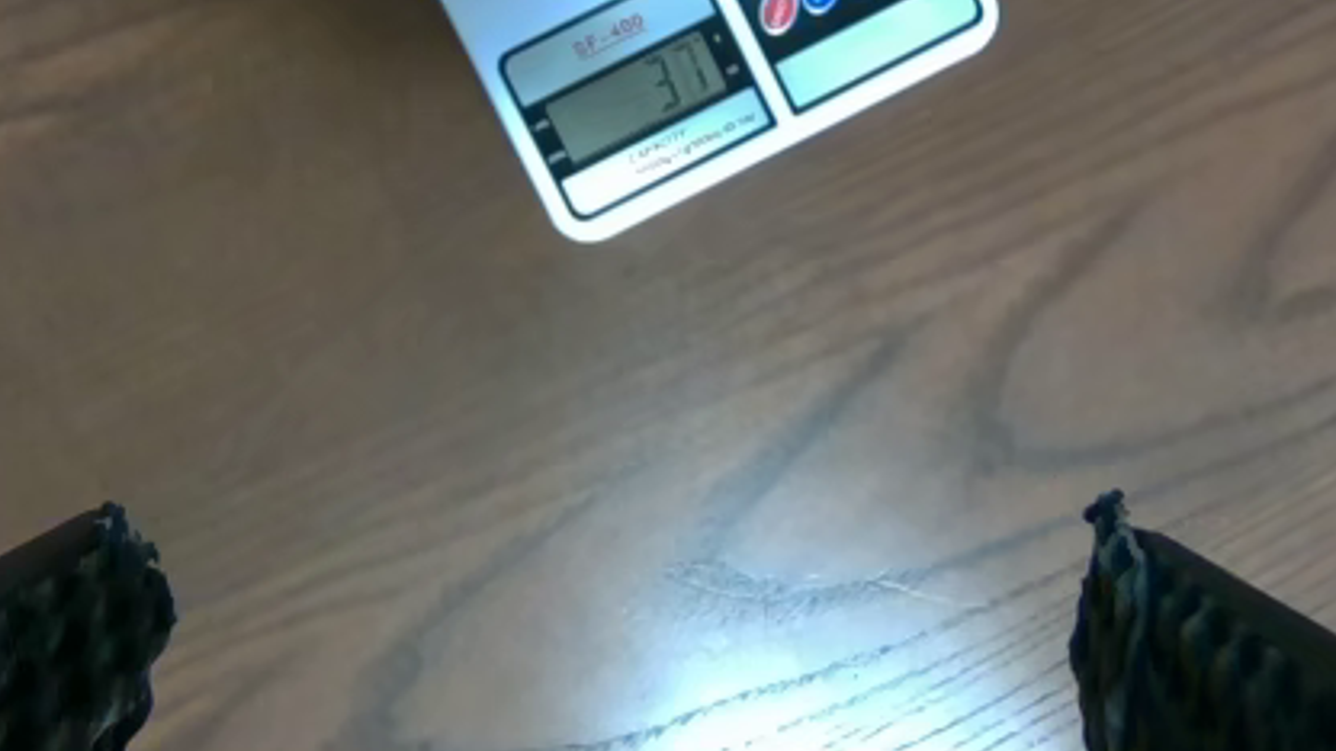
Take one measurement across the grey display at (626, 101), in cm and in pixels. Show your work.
True span ≈ 5.2 cm
Endpoints: (558, 136), (713, 58)
Span in pixels = √((713 − 558)² + (136 − 58)²) = 174 px
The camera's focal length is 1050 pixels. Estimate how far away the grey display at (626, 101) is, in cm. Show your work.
Depth = focal length × true span / span in pixels = 1050 × 5.2 / 174 = 31.4 cm
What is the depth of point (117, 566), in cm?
9.5
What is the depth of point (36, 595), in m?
0.083
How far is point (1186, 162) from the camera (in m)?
0.331
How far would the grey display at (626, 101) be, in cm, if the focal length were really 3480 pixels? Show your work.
Depth = focal length × true span / span in pixels = 3480 × 5.2 / 174 = 104.0 cm
